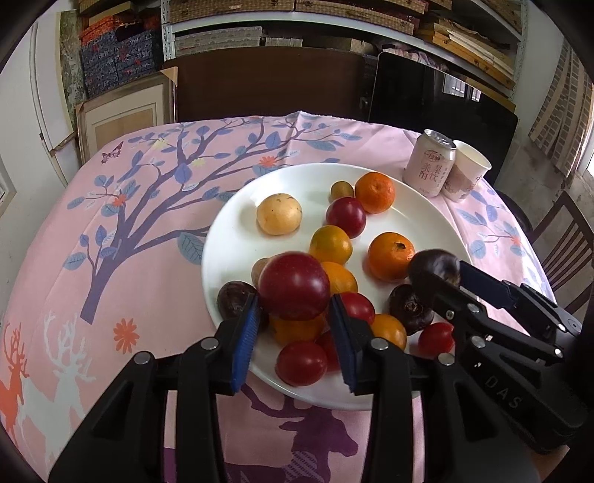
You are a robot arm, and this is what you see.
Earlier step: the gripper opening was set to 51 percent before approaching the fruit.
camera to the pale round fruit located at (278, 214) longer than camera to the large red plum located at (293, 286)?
yes
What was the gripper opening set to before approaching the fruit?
The gripper opening was set to 51 percent.
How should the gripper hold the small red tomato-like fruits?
Gently, without squeezing hard
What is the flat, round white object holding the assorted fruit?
Plate
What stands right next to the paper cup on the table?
Can
